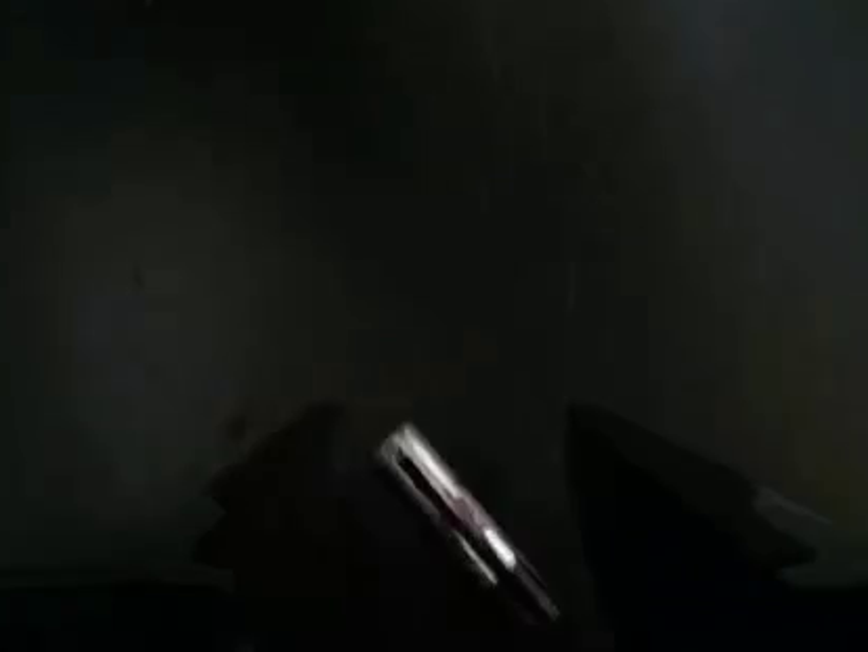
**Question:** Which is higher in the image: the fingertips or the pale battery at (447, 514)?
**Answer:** the fingertips

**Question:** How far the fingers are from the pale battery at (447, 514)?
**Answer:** 3.3 centimeters

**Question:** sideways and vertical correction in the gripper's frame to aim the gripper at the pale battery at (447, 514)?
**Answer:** right by 0.2 centimeters, down by 2.9 centimeters

